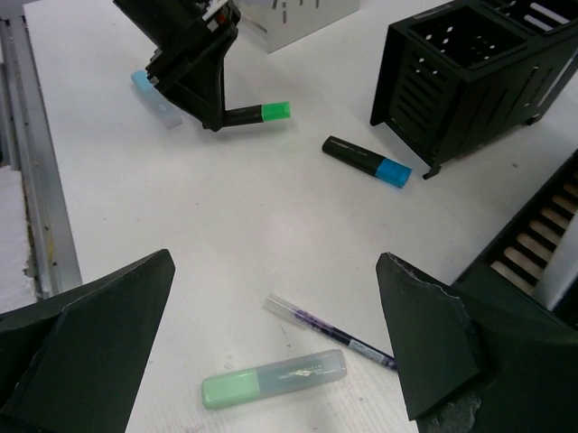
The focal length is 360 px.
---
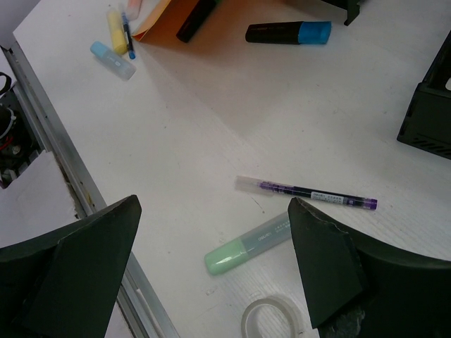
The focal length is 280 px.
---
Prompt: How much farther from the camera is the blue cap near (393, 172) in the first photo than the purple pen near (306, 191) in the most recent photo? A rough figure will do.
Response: 11 centimetres.

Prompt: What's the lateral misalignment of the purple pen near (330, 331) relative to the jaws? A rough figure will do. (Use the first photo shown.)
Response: Right: 4 centimetres.

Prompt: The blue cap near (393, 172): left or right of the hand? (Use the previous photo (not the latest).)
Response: Right.

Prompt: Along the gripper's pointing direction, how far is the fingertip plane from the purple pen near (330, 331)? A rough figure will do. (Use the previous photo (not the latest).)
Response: 4 centimetres.

